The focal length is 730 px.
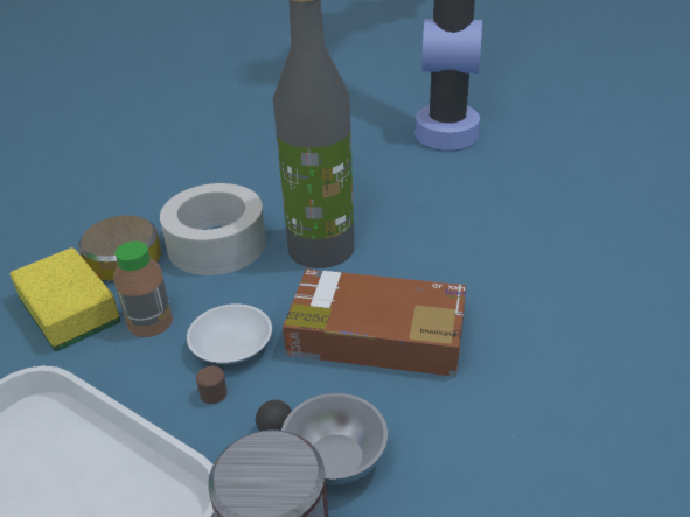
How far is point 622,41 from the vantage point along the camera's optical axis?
1.295 metres

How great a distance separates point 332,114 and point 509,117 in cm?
46.0

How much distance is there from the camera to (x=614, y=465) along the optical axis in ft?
1.938

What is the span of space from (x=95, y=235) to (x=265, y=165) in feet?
0.869

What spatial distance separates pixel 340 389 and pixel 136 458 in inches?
7.24

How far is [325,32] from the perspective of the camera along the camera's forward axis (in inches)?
54.16

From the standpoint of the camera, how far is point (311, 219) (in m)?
0.769

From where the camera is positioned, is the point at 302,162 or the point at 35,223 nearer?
the point at 302,162

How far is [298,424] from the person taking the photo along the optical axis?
61.0cm

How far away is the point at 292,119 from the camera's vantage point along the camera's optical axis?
2.307 ft

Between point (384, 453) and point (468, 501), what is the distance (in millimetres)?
79

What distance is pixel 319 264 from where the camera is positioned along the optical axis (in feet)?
2.640

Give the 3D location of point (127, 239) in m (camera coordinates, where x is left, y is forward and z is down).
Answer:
(0.236, 0.803, -0.020)

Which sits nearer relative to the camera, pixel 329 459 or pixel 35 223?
pixel 329 459

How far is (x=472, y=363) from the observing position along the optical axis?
0.686 meters

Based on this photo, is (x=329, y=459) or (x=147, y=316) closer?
(x=329, y=459)

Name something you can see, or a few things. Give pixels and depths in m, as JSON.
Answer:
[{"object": "bottle", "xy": [313, 139], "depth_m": 0.711}, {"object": "bowl", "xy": [341, 434], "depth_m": 0.620}, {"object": "sponge", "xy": [65, 298], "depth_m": 0.725}, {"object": "box", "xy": [376, 321], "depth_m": 0.679}]

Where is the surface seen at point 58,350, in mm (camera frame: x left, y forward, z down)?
(278, 717, 90)
